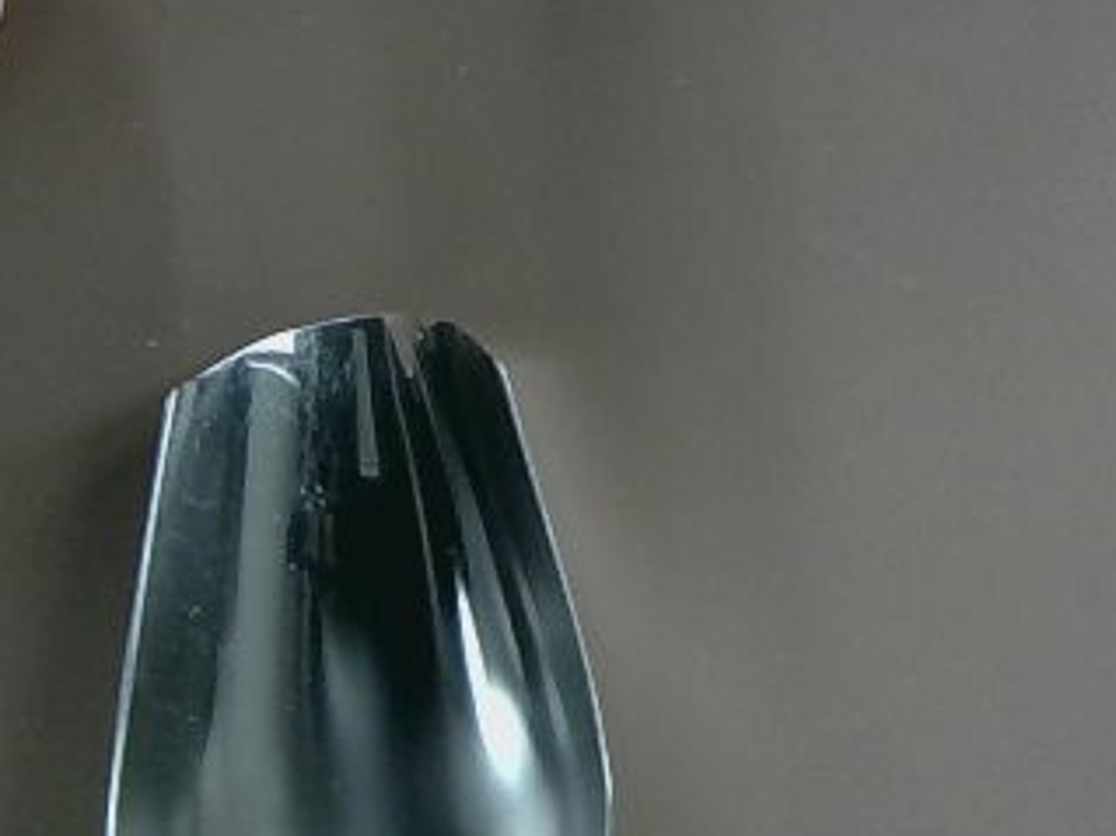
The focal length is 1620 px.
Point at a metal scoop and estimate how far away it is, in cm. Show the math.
Pixel: (362, 788)
Opposite edges: (120, 724), (599, 724)
Span in pixels = 599 − 120 = 479 px
Real span ≈ 9.3 cm
Distance from the camera = focal length × real span / span in pixels = 1620 × 9.3 / 479 = 31.5 cm
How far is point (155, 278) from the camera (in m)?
0.349
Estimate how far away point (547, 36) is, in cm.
34.6
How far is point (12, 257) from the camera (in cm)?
35.0
